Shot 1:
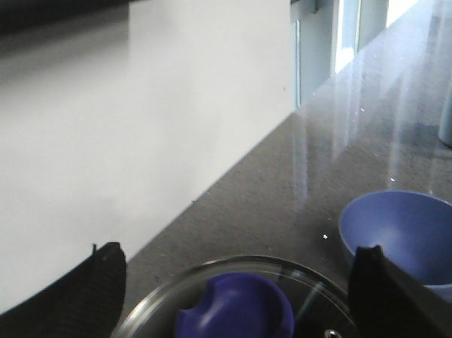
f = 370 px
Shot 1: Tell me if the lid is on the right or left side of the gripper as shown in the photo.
Right
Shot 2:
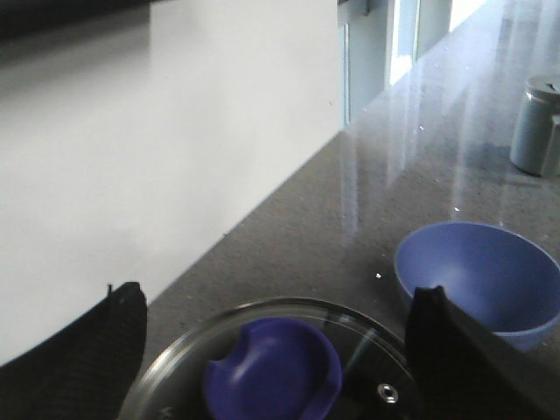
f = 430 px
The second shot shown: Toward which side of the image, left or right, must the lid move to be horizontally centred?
Left
